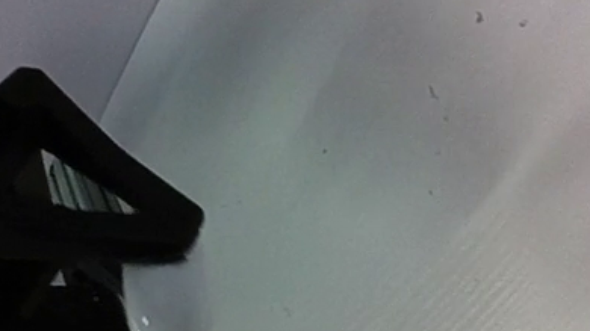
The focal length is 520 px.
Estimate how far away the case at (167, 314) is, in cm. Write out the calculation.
True size ≈ 2.1 cm
Edges: (126, 316), (208, 313)
Size in pixels = √((208 − 126)² + (316 − 313)²) = 82 px
Depth = focal length × true size ÷ size in pixels = 520 × 2.1 ÷ 82 = 13.3 cm
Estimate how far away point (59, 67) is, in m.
0.501
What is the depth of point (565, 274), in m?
0.205
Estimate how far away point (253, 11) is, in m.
0.389
